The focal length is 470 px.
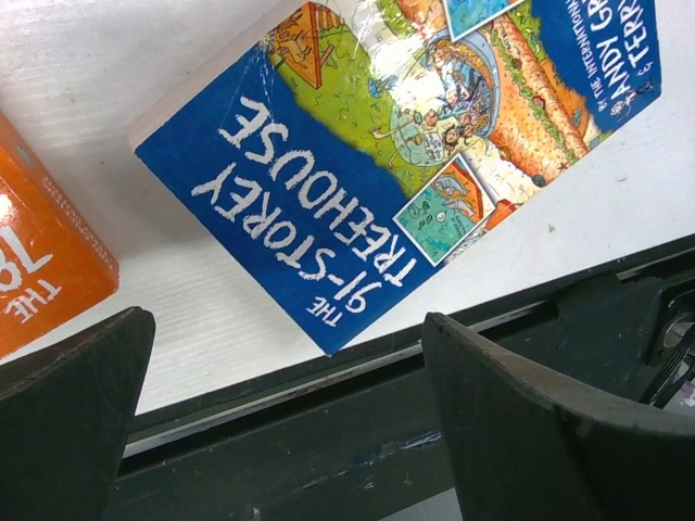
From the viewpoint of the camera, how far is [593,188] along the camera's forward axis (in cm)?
27.7

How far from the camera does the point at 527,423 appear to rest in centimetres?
8.2

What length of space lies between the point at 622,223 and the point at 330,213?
210mm

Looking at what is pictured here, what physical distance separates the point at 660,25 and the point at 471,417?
0.237 meters

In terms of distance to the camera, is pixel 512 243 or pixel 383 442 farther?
pixel 383 442

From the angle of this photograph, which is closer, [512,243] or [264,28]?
[264,28]

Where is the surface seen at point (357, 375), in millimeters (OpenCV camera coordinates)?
(5, 67, 276)

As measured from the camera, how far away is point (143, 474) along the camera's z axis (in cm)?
23.6

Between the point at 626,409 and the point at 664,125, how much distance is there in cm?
25.7

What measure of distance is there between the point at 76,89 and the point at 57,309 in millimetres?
77

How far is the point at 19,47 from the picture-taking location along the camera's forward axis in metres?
0.139

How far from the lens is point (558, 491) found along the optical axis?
7.3cm

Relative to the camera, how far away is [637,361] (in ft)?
1.266

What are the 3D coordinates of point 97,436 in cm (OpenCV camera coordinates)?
(-5.9, 4.2, 10.5)

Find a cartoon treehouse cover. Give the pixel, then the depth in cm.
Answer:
(366, 164), 18.1 cm

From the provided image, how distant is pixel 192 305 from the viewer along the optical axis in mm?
206

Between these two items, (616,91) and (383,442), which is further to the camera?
(383,442)

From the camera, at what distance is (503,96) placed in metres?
0.194
